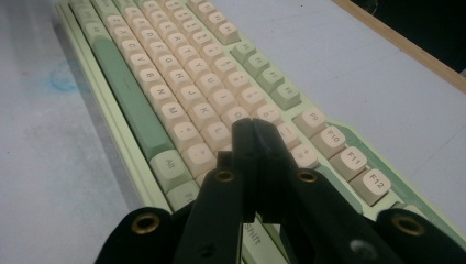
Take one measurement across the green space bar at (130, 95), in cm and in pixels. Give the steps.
Actual size ~ 1.8 cm
Edge pixels: (118, 102), (141, 90)
Size in the image = sqrt((141 - 118)**2 + (102 - 90)**2) = 26 px
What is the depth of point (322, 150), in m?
0.161
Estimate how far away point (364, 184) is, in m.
0.145
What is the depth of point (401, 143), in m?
0.227
